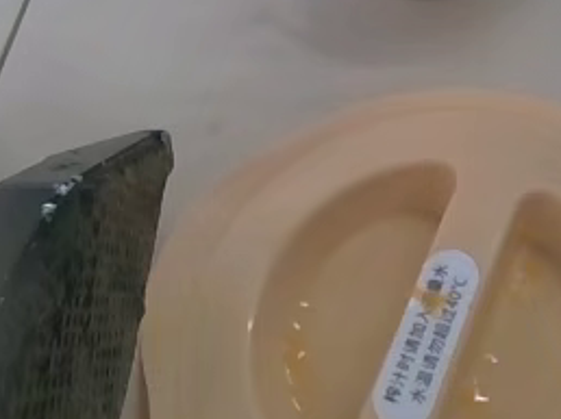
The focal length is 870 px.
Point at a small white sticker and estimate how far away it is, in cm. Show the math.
Location: (429, 341)
Edge pixels: (401, 330), (456, 350)
Size in pixels = √((456 − 401)² + (350 − 330)²) = 59 px
Actual size ≈ 1.2 cm
Depth = focal length × actual size / size in pixels = 870 × 1.2 / 59 = 17.7 cm
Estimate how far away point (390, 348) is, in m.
0.17
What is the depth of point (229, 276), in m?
0.19
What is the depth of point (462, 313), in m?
0.17
